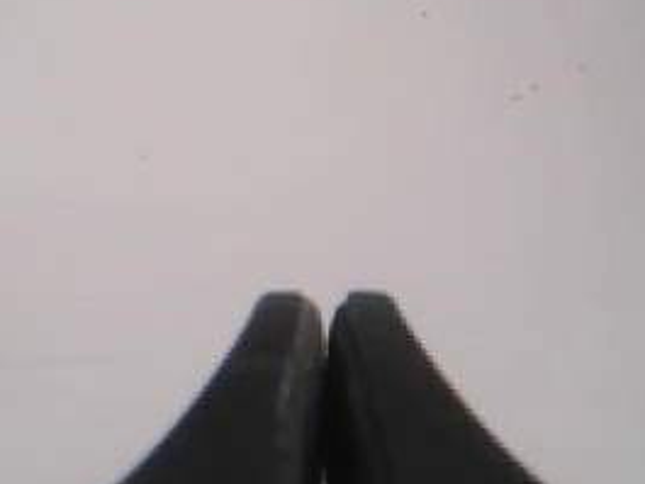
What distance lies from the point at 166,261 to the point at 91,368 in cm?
5.2

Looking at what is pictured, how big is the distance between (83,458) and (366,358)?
24.9 cm

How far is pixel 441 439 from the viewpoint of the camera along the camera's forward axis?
0.090 m

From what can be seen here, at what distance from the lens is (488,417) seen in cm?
36.0

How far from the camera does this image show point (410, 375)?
10.3cm

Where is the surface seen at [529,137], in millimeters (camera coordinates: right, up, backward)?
(81, 41, -470)

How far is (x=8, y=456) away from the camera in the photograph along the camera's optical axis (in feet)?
1.114

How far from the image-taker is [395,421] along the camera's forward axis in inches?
3.68

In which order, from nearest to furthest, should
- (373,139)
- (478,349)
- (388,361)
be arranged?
(388,361), (478,349), (373,139)

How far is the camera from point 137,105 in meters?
0.470

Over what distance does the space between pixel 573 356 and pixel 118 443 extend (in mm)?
141

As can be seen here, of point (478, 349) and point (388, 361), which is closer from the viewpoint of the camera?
point (388, 361)

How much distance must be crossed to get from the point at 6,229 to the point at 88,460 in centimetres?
10.4

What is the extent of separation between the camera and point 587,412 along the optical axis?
36.4cm

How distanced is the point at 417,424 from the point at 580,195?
36.1 centimetres

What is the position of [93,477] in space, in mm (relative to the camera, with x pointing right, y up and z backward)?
(-62, -64, -336)

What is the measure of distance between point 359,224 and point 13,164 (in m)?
0.129

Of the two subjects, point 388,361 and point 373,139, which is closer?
point 388,361

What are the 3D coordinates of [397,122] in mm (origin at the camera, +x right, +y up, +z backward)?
(30, 47, -472)

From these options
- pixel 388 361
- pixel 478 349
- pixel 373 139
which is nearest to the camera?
pixel 388 361

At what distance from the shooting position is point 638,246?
16.65 inches

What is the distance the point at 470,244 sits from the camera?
0.418m
